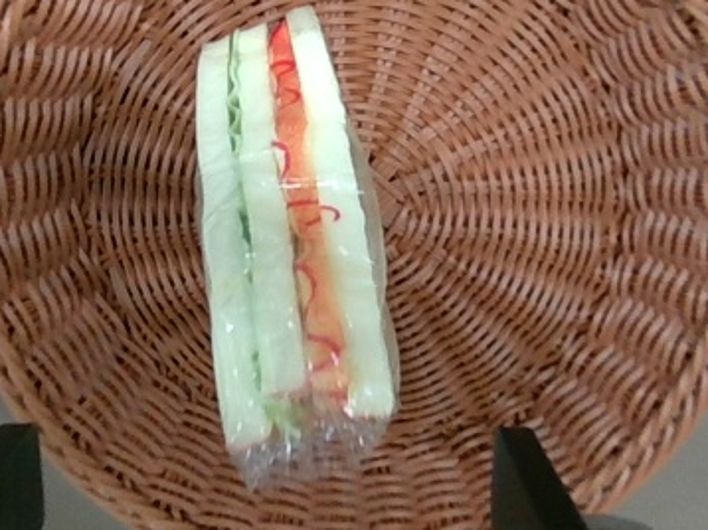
(1) Break down the path from the hand to the basket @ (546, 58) into its three gripper-frame parts. [millimetres]
Solution: 97mm to the right, 81mm up, 150mm forward.
